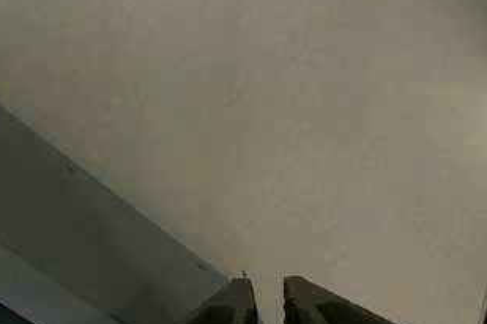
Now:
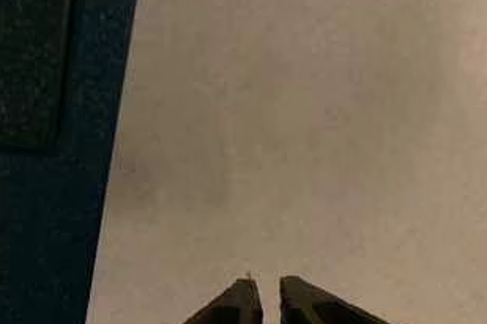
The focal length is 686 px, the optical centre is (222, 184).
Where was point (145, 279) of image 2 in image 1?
out of view
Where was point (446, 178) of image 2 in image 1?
out of view
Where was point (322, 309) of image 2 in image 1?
on the gripper
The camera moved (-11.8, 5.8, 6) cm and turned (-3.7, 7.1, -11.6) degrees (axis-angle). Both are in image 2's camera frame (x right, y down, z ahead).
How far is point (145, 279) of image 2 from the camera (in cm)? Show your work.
In image 1: out of view, so can't triangulate
Depth by eye ≈ 17.1 cm
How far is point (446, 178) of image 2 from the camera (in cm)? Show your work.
In image 1: out of view, so can't triangulate
Depth by eye ≈ 18.2 cm
